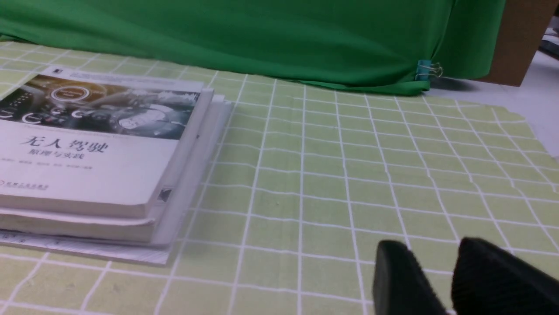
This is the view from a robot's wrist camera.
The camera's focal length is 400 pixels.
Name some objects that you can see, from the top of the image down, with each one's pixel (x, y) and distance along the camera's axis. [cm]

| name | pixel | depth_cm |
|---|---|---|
| brown cardboard box | [524, 23] | 62.9 |
| green cloth | [378, 46] | 60.5 |
| white book | [73, 141] | 37.9 |
| white book | [33, 222] | 30.4 |
| white book | [157, 252] | 30.2 |

